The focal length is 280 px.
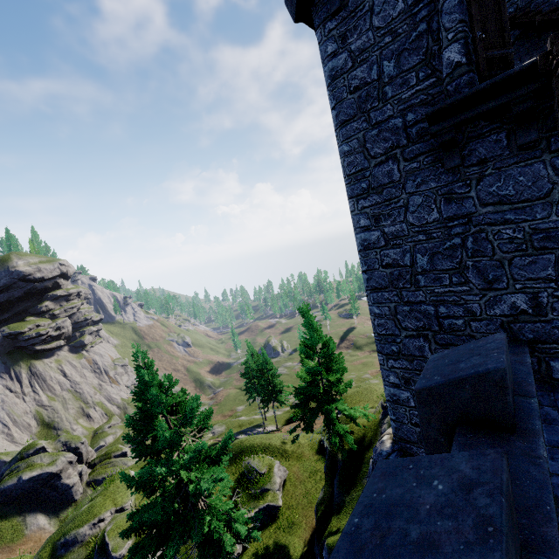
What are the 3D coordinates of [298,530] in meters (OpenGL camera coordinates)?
(1.08, -14.38, -16.00)

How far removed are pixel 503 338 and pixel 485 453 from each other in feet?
9.03

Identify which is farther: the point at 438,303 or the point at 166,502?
the point at 166,502

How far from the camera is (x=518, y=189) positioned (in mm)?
5859

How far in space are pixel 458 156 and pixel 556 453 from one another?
5.91 meters

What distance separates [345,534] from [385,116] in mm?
8405

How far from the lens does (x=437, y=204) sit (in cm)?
693

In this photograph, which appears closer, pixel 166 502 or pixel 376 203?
pixel 376 203

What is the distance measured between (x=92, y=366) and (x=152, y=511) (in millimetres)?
72864

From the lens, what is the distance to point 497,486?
7.02ft

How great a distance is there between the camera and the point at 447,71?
6094mm

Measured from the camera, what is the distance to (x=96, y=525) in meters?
16.8

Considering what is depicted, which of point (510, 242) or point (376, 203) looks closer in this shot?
point (510, 242)

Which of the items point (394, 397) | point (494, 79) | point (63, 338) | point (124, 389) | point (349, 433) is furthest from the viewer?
point (124, 389)

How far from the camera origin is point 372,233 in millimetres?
8211

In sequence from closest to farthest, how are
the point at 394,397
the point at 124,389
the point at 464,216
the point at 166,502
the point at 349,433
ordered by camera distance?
the point at 464,216 < the point at 394,397 < the point at 166,502 < the point at 349,433 < the point at 124,389

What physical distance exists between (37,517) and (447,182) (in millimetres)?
38588

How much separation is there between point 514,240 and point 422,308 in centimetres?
259

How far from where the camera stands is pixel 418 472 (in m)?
2.72

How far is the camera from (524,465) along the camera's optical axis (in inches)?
131

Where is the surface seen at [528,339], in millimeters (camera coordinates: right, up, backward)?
(5590, -1341, -6266)

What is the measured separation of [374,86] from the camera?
7344mm

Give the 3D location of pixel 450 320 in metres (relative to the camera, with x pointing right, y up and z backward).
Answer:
(4.45, -1.08, -7.29)
